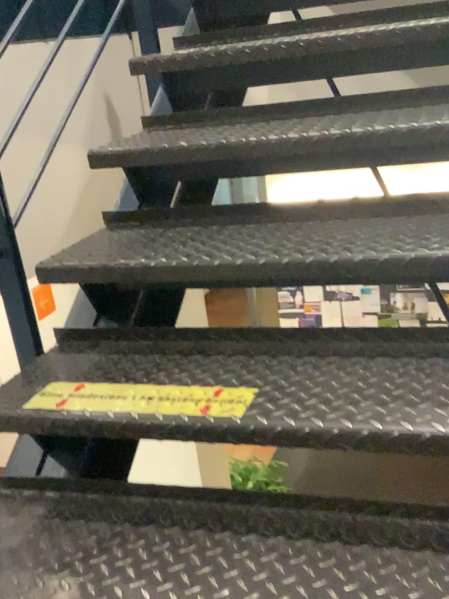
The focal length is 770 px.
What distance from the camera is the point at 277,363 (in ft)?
4.48

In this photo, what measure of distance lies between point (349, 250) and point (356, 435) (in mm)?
415

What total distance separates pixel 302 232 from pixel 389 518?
60 centimetres

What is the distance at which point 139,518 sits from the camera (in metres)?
1.27

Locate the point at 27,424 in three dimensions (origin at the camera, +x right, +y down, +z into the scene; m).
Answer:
(-0.33, 0.21, 1.31)

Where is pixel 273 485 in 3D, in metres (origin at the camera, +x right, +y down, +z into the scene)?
(0.08, 0.29, 1.21)

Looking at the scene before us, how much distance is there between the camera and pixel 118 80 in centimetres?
379

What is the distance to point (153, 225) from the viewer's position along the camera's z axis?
5.47 ft

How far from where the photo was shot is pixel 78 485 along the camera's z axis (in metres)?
1.42

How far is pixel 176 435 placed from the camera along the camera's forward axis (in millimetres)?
1220

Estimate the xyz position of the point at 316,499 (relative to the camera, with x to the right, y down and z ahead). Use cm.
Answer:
(15, 32, 121)

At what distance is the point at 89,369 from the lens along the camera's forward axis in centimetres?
146

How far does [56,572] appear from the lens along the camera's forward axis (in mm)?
1148

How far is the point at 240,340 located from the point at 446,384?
1.39 feet

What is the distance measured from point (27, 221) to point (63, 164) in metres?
0.35

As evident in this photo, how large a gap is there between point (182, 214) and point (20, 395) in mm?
563

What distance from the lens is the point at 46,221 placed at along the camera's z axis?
3411mm
